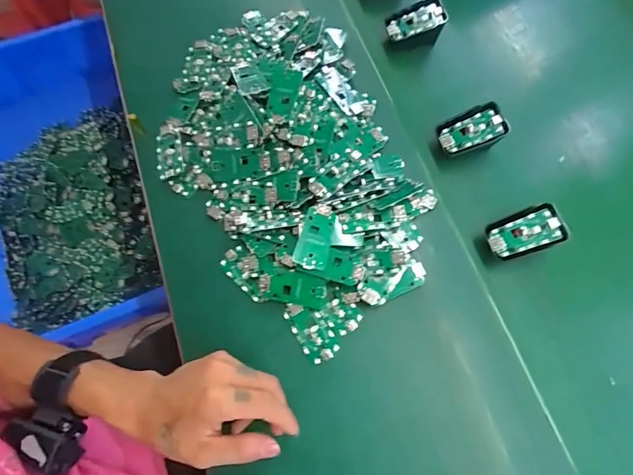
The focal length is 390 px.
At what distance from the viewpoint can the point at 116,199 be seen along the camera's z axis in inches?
30.74

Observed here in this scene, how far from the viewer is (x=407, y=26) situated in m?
0.477

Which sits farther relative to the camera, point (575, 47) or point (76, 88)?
point (76, 88)

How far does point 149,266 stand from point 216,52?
17.68 inches

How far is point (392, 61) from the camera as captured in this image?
512 mm

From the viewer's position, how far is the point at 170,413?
0.296 meters

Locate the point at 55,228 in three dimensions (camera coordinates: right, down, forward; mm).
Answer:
(-509, -18, 762)

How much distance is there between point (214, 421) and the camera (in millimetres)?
287

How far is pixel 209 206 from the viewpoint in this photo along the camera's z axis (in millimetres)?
410

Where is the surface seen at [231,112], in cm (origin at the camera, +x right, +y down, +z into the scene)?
(-9.1, -13.3, 41.7)

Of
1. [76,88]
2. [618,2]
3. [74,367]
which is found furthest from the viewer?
[76,88]

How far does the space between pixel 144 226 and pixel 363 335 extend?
580mm

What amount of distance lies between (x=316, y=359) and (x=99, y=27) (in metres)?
0.915

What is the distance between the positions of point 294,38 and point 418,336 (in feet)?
1.187

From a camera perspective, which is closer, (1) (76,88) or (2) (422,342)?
(2) (422,342)

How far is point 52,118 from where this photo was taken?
36.20 inches

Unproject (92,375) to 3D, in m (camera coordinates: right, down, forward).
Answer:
(-0.194, 0.119, 0.337)

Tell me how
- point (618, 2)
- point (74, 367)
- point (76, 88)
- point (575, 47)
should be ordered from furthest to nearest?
point (76, 88)
point (575, 47)
point (618, 2)
point (74, 367)

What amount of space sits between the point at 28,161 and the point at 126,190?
8.70 inches

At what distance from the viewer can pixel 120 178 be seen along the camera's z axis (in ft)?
2.635

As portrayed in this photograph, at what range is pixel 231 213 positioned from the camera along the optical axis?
0.401m

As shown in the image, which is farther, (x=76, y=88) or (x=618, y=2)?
(x=76, y=88)

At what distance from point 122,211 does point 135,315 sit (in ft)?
0.873
